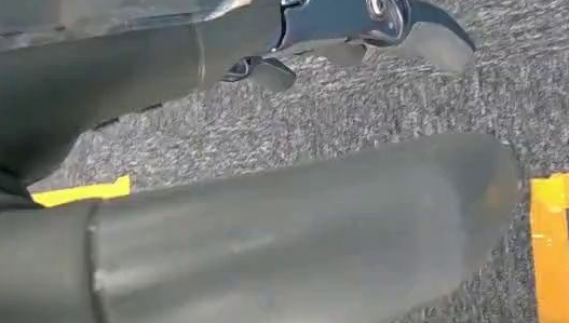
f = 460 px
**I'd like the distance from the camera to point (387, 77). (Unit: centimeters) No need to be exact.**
Point (387, 77) sits about 53 centimeters away.

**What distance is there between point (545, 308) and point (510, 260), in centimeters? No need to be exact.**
roughly 6 centimeters

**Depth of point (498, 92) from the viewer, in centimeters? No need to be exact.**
46 centimeters or so.

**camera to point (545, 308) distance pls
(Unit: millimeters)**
Roughly 419 millimeters from the viewpoint.

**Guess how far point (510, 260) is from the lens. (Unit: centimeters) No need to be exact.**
Point (510, 260) sits about 44 centimeters away.

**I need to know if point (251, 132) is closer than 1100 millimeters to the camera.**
Yep.

